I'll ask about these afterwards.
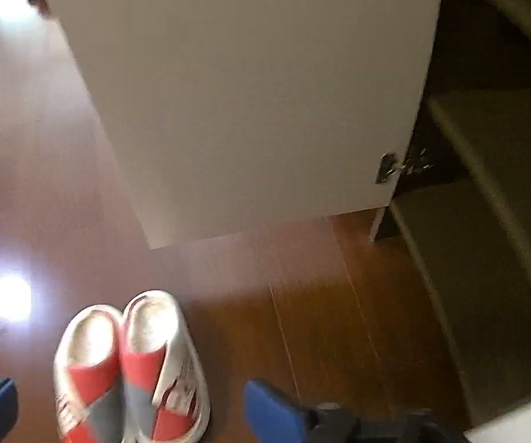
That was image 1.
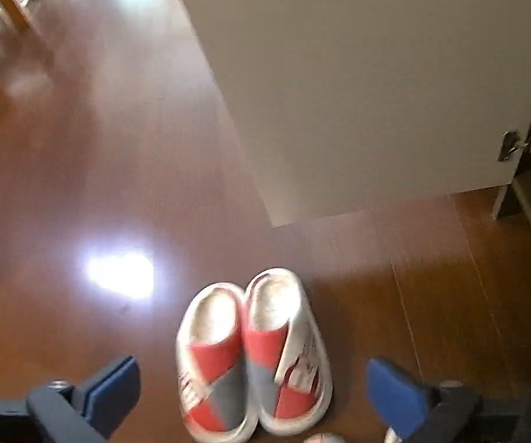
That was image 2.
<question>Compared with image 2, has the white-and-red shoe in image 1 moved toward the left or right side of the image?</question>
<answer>Left</answer>
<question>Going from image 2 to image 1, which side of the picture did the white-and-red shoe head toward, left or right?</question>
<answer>Left</answer>
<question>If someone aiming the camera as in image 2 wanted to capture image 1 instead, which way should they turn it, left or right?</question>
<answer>Right</answer>
